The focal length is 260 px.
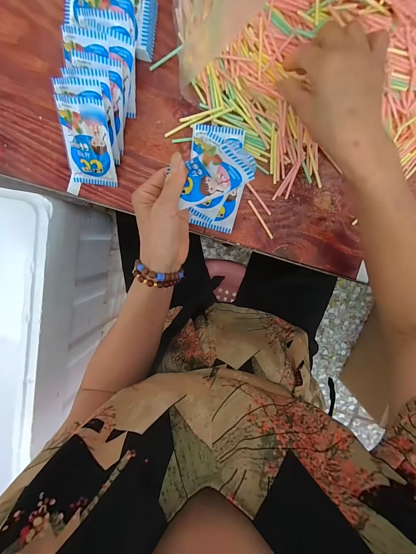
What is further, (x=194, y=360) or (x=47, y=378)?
(x=47, y=378)

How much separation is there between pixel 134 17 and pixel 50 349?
0.479 m

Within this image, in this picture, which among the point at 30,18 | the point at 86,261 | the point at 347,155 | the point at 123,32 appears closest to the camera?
the point at 347,155

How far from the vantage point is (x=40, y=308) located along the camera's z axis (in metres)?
0.392

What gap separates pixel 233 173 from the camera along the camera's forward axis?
0.241 metres

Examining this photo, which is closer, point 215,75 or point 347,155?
point 347,155

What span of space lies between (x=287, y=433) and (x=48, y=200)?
0.420m

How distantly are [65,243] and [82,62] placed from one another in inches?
9.75

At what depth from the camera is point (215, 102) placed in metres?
0.338

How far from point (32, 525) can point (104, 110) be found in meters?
0.404

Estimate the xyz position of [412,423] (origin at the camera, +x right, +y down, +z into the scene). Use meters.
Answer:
(0.168, 0.121, 0.210)

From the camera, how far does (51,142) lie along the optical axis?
0.370m

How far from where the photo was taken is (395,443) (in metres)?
0.218

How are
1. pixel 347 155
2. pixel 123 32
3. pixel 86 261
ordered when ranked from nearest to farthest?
pixel 347 155 < pixel 123 32 < pixel 86 261

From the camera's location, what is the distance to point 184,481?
20.1cm

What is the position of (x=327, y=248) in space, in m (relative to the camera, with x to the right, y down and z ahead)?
(0.176, -0.042, 0.374)

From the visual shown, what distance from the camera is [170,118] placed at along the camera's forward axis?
0.352 meters

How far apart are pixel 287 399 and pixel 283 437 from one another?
0.198 ft

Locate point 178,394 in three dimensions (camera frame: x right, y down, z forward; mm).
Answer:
(-30, 122, 266)

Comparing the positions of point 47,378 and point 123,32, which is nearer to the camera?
point 123,32

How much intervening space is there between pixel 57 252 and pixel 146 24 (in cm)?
33.0

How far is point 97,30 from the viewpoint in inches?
11.93

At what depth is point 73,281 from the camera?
46.1 cm
